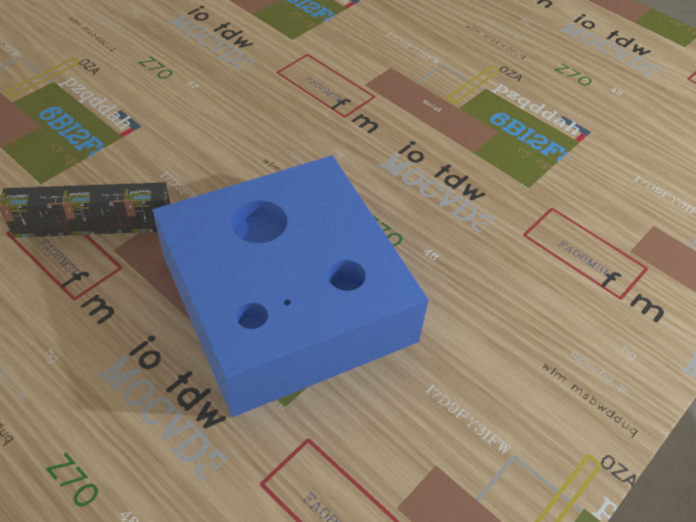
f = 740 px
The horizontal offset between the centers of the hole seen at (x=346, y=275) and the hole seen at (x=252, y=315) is 3.2 inches.
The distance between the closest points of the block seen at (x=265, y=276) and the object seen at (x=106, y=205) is 0.9 inches.
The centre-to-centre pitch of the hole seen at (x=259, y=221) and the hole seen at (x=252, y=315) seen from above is 3.7 inches.
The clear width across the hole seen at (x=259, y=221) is 1.8 inches.
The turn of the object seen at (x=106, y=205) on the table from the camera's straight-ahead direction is 81°.
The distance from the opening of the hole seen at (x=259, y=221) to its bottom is 0.7 inches.
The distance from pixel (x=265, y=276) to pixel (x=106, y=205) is 6.7 inches.
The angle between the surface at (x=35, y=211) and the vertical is 0°.
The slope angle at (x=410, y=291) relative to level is 0°.
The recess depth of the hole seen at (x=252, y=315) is 0.7 inches.
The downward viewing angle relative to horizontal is 52°.
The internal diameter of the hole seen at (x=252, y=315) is 0.9 inches.
